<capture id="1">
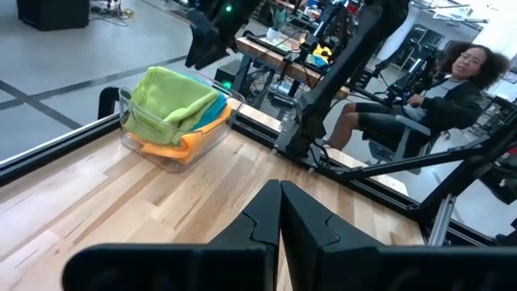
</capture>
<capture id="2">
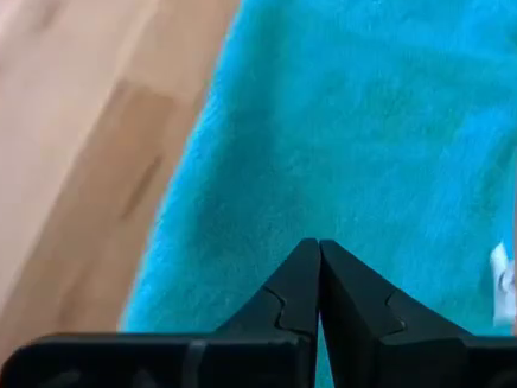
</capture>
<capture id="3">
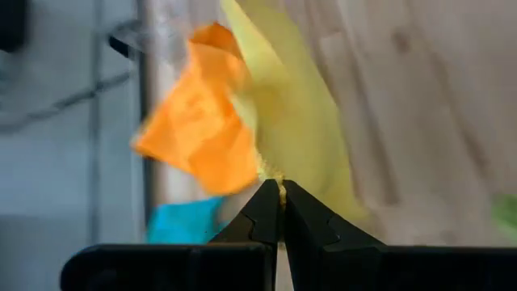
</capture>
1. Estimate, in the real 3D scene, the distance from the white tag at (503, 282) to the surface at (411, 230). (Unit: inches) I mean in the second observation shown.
Roughly 1.8 inches
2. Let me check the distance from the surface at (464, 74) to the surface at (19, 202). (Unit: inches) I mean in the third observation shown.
Roughly 117.2 inches
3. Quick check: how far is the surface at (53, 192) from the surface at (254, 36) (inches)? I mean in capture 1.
Roughly 65.3 inches
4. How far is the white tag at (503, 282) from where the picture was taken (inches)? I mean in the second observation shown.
Roughly 6.0 inches
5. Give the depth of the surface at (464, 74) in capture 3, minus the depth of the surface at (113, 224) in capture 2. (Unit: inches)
8.2 inches
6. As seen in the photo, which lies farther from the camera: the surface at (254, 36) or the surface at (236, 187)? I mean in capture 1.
The surface at (254, 36)
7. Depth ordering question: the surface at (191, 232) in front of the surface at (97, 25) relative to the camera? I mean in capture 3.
Yes
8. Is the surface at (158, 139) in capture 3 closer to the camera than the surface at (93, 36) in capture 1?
Yes
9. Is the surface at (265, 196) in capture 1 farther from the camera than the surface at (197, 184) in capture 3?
No
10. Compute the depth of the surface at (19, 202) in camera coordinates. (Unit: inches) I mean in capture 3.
Roughly 85.2 inches
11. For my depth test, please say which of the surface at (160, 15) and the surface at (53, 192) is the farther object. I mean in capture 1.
The surface at (160, 15)
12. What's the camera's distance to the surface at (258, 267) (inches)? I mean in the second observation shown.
Roughly 5.5 inches
